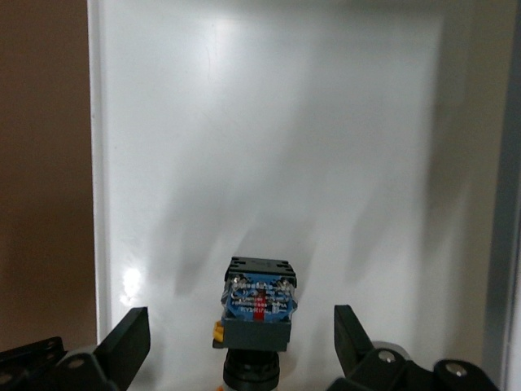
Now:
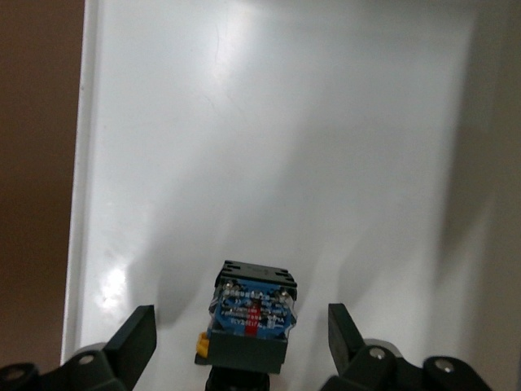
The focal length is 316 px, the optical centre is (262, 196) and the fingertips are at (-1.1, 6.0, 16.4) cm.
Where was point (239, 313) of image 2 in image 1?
[247, 303]
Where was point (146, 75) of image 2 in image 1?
[148, 98]
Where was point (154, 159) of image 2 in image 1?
[161, 172]
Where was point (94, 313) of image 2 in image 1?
[121, 311]
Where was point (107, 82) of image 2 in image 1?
[114, 108]
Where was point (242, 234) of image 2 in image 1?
[244, 231]
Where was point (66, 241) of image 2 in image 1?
[92, 251]
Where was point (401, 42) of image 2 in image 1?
[375, 46]
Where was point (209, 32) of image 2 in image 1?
[201, 54]
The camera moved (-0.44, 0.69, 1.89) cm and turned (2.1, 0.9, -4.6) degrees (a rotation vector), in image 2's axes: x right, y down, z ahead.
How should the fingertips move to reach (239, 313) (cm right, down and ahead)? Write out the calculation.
In image 1: (247, 303)
Lens distortion: small
Without the rotation = (247, 303) rotated by (-2.1, -0.9, 4.6) degrees = (233, 314)
Shift in x = 233 - 239 = -6 px, too small to triangulate
Depth ≈ 12.9 cm
Right of the camera = (x - centre x) · depth / focal length = (239 - 262) · 12.9 / 316 = -0.9 cm
Down from the camera = (y - centre y) · depth / focal length = (313 - 196) · 12.9 / 316 = 4.8 cm
Offset = (right, down, depth) - fingertips = (-0.9, 4.8, 12.9) - (-1.1, 6.0, 16.4) = (0.2, -1.2, -3.5) cm
Would closing now pinch that exact spot? maybe
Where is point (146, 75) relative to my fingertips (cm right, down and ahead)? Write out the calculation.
In image 1: (148, 98)
Lens distortion: small
Without the rotation = (148, 98) rotated by (-2.1, -0.9, 4.6) degrees = (151, 101)
Shift in y = 101 - 75 = 26 px
Pixels from centre = 101 - 196 = -95 px
Depth = (focal length · move down - pixels from centre · move ahead) / shift = (316 · 0.69 - (-95) · 1.89) / 26 = (218.04 - (-179.55)) / 26 = 397.59 / 26 = 15.3 cm
Right of the camera = (x - centre x) · depth / focal length = (146 - 262) · 15.3 / 316 = -5.6 cm
Down from the camera = (y - centre y) · depth / focal length = (75 - 196) · 15.3 / 316 = -5.9 cm
Offset = (right, down, depth) - fingertips = (-5.6, -5.9, 15.3) - (-1.1, 6.0, 16.4) = (-4.5, -11.9, -1.1) cm
Would closing now pinch that exact spot? no
